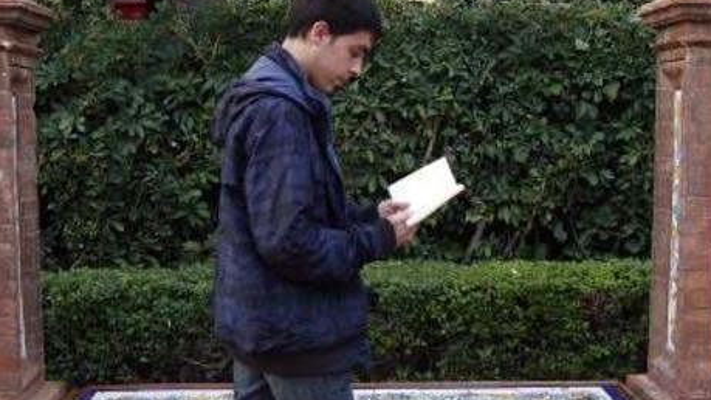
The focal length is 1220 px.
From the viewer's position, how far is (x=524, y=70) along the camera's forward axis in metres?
6.17

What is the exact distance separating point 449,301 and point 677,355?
41.9 inches

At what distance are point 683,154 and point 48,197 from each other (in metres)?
3.15

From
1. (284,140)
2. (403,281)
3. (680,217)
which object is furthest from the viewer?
(403,281)

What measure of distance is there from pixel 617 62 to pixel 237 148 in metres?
3.37

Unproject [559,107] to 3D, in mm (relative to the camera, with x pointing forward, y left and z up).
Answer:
(6212, -1034, 466)

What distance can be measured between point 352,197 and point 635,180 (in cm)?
141

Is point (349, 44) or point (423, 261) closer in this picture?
point (349, 44)

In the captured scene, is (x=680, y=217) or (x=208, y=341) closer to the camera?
(x=680, y=217)

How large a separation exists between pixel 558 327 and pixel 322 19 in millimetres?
2354

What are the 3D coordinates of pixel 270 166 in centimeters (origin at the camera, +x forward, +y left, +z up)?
(316, 22, 9)

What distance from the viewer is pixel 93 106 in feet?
19.6

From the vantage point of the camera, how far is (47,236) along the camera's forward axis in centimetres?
601

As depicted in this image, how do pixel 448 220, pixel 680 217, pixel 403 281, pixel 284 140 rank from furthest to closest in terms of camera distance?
pixel 448 220
pixel 403 281
pixel 680 217
pixel 284 140

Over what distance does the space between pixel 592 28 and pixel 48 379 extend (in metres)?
3.18

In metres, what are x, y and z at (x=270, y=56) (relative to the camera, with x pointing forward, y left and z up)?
(3.38, 0.24, 0.40)

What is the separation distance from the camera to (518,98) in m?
6.17

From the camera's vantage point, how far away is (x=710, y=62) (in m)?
4.27

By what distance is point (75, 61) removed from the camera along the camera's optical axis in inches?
238

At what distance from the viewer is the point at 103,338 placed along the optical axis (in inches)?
204

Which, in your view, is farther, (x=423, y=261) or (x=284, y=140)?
(x=423, y=261)

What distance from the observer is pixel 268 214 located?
3142 millimetres

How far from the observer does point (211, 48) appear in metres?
6.15
